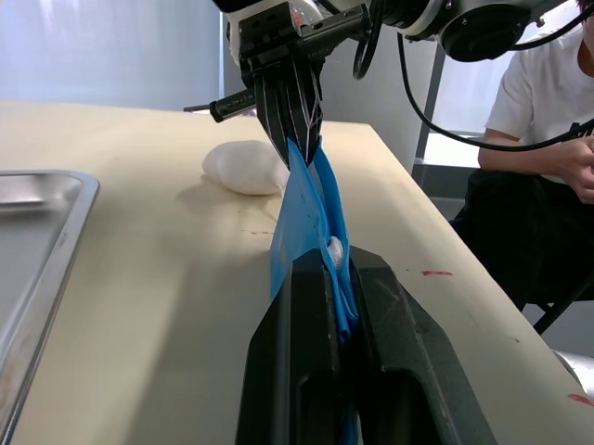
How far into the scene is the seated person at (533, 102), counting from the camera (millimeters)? 866
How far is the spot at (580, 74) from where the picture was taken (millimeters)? 815
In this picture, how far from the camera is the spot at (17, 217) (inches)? 10.4
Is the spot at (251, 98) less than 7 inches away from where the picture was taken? No
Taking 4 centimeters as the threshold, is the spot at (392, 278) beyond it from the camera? Yes
